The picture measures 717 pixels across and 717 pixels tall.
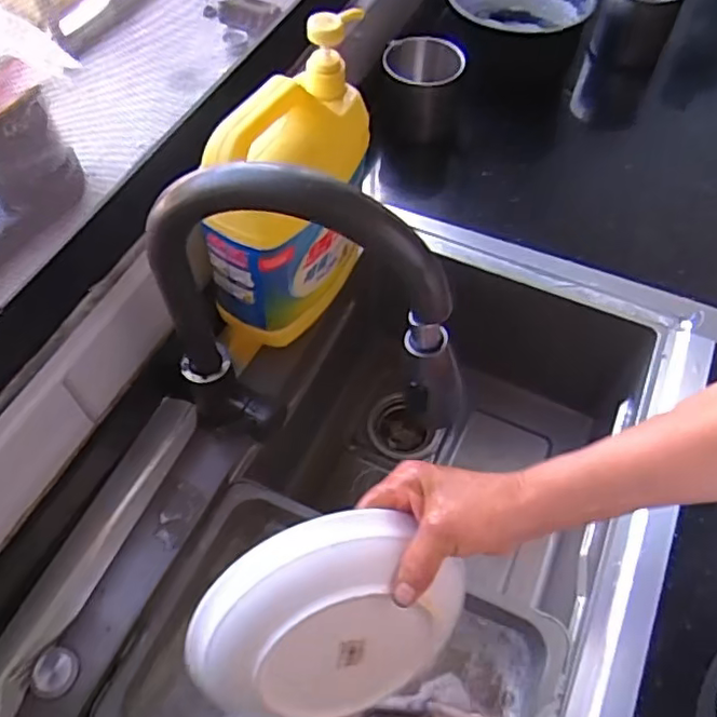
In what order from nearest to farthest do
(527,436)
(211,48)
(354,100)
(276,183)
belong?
(276,183)
(354,100)
(211,48)
(527,436)

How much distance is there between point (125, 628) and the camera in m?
0.564

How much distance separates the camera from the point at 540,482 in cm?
42.1

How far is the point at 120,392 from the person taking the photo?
0.607m

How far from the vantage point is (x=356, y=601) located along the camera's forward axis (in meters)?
0.410

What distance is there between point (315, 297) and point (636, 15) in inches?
27.57

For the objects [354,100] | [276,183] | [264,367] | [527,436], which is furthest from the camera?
[527,436]

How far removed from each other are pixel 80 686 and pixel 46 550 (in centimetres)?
13.2

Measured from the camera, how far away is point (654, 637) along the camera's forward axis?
554 mm

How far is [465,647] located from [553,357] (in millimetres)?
394

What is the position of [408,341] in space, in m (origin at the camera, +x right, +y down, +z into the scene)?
(0.036, -0.012, 0.459)

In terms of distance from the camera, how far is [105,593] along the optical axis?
57.1 cm

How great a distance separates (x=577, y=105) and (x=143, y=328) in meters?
0.828

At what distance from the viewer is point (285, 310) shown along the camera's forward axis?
0.643 meters

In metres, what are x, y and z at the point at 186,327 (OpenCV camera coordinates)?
(-0.145, -0.026, 0.539)

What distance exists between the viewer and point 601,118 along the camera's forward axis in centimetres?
110.2

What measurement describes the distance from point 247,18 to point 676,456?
0.699 metres

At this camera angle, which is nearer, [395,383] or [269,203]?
[269,203]

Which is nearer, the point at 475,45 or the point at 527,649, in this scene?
the point at 527,649

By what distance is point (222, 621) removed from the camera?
39.9 cm

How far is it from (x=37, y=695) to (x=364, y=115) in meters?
0.577

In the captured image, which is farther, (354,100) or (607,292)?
(607,292)

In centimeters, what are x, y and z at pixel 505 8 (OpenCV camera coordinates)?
(23.0, -54.7, 101.0)
